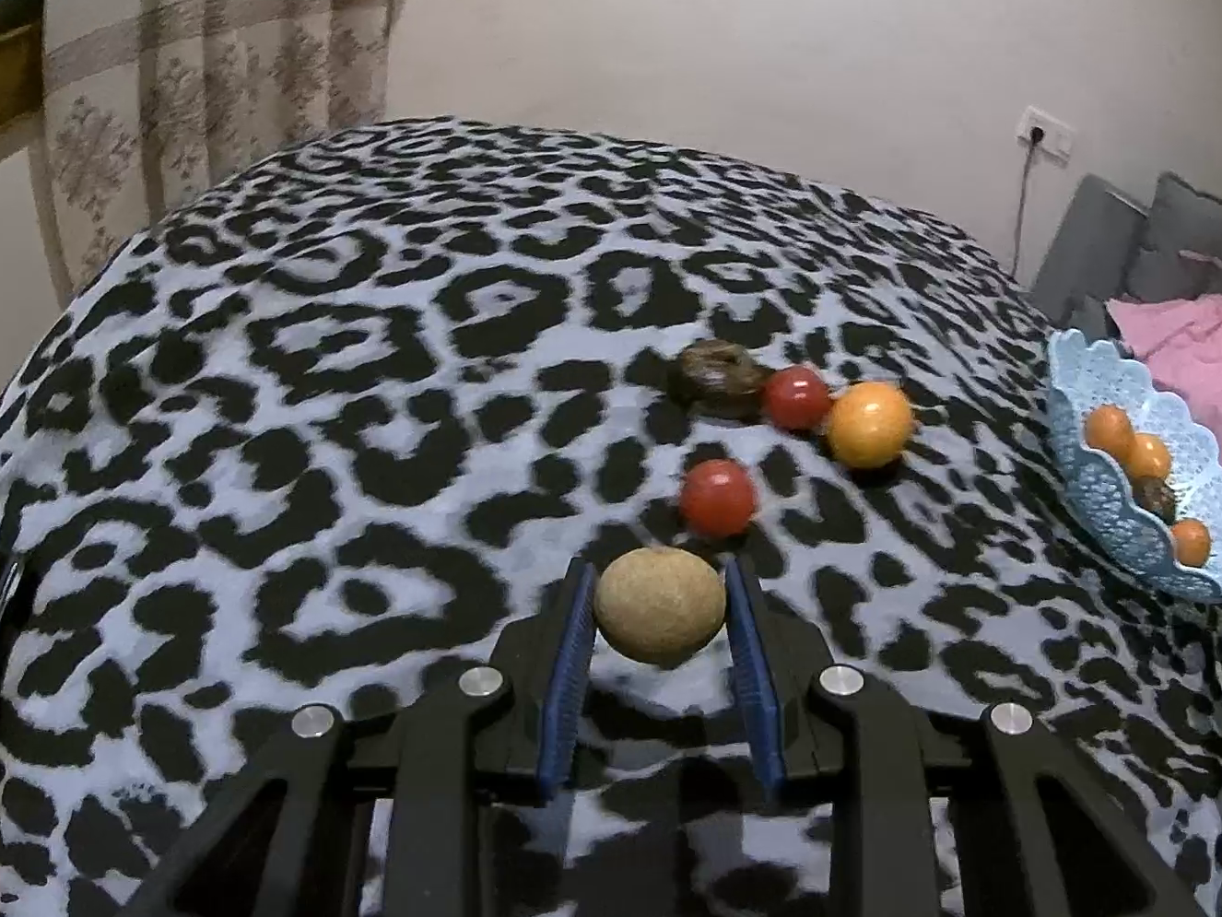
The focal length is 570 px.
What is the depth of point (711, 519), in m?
0.192
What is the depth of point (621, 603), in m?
0.108
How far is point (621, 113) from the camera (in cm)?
107.0
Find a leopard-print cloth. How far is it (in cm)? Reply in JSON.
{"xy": [344, 372], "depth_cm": 21.8}
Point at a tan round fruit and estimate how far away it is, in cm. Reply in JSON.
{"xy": [658, 605], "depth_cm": 10.8}
